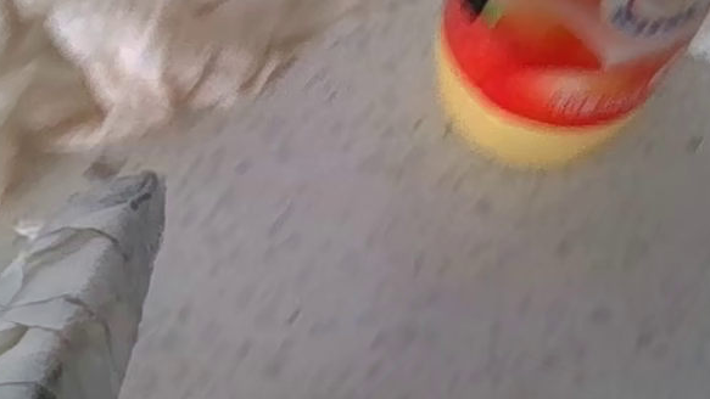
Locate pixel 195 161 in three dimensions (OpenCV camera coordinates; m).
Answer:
(-0.041, -0.010, 0.206)

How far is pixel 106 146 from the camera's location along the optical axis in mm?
204

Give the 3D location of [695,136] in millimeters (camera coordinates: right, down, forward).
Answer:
(95, -17, 220)

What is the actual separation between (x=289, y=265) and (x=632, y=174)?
3.78 inches

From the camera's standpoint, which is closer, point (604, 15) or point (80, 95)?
point (604, 15)

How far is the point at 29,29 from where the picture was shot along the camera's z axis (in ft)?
0.678

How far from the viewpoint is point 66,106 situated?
0.198 m

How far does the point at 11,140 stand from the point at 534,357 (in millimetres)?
137

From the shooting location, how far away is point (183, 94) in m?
0.203

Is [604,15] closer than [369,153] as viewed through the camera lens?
Yes

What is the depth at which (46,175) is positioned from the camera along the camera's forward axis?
19.9 centimetres

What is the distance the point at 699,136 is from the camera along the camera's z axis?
22.0cm

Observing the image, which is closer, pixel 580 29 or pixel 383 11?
pixel 580 29

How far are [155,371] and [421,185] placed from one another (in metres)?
0.082

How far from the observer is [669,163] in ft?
0.708

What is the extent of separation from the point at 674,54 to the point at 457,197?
0.064 m

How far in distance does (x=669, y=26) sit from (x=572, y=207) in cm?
6.5

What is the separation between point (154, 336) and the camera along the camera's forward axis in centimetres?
18.6

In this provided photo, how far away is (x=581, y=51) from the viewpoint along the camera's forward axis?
0.162 m

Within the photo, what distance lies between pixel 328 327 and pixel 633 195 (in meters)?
0.090

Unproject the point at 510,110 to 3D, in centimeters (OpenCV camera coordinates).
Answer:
(3.7, -2.1, 18.8)
